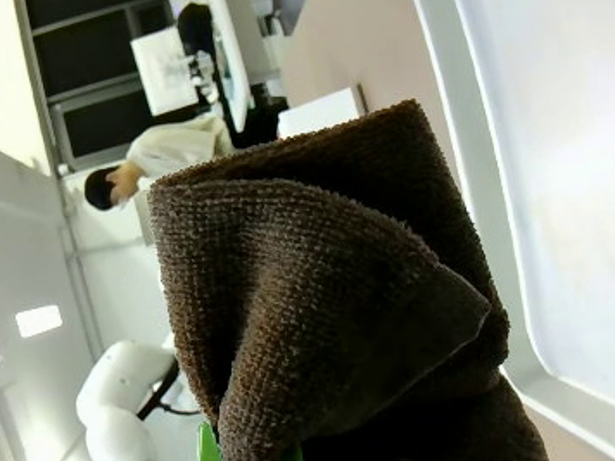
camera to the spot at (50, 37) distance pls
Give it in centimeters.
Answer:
Roughly 661.7 centimeters from the viewpoint.
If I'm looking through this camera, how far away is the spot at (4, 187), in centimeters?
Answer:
471.4 centimeters, roughly.
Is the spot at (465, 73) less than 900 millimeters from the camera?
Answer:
yes
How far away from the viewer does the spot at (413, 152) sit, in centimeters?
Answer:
Around 13.4 centimeters.
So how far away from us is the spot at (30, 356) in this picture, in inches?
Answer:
I'd estimate 166.0 inches.
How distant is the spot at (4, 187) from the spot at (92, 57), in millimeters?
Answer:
About 2533 millimeters apart.
